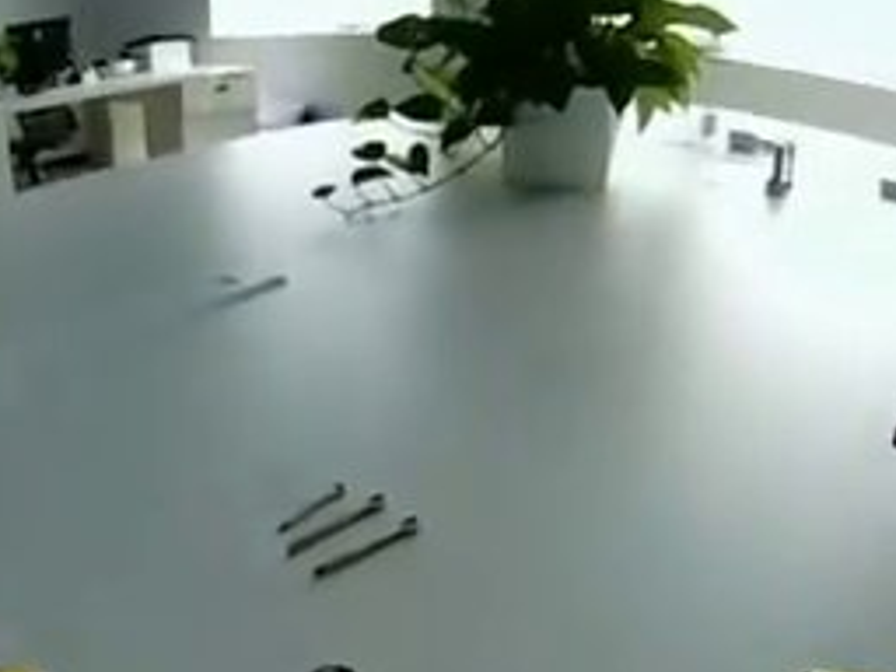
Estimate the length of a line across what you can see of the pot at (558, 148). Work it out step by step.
Actual size ≈ 13.0 cm
Edges: (505, 140), (614, 140)
Apparent size = 614 - 505 = 109 px
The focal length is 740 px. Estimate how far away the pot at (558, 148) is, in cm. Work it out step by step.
Depth = focal length × actual size / apparent size = 740 × 13.0 / 109 = 88.3 cm
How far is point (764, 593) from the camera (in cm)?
26.6
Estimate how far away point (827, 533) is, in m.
0.295
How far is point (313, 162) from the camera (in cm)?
102.2
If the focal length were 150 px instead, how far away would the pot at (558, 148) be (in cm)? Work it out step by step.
Depth = focal length × actual size / apparent size = 150 × 13.0 / 109 = 17.9 cm
